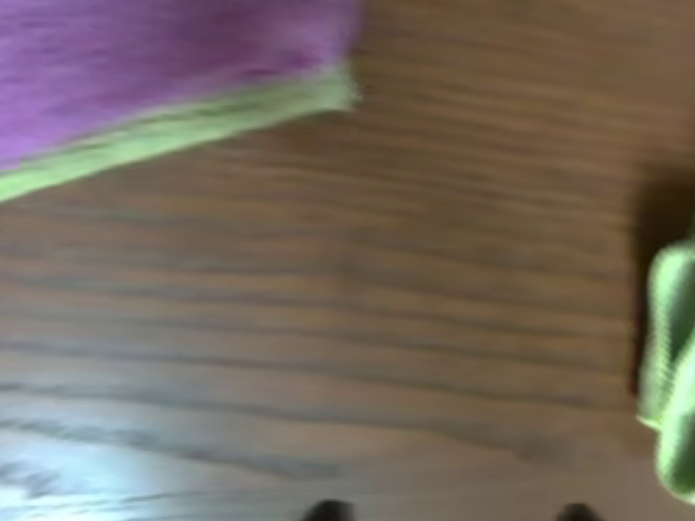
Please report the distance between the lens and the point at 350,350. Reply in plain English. In this image, the depth of the point at 350,350 is roughly 240 mm.
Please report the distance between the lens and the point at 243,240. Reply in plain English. In this image, the depth of the point at 243,240 is roughly 230 mm.
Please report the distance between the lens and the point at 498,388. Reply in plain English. In this image, the depth of the point at 498,388 is roughly 251 mm.
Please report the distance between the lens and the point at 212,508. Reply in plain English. In this image, the depth of the point at 212,508 is roughly 238 mm.
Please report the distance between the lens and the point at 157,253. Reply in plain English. In this image, the depth of the point at 157,253 is roughly 226 mm.
